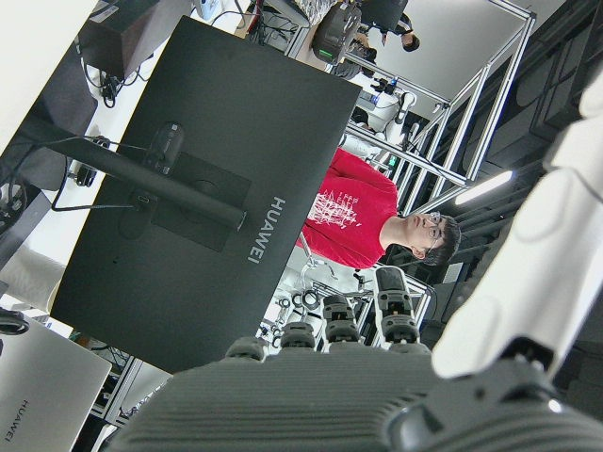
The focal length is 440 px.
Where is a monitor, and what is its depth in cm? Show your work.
Location: (166, 284)
Endpoints: (136, 356), (270, 48)
Apparent span = √((270 − 136)² + (356 − 48)²) = 336 px
Actual span ≈ 52.5 cm
Distance = focal length × actual span / apparent span = 440 × 52.5 / 336 = 68.8 cm
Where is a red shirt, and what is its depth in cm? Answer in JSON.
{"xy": [356, 198], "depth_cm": 187.2}
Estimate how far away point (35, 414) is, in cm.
73.2
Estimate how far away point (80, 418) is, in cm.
71.2
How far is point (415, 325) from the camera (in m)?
0.209
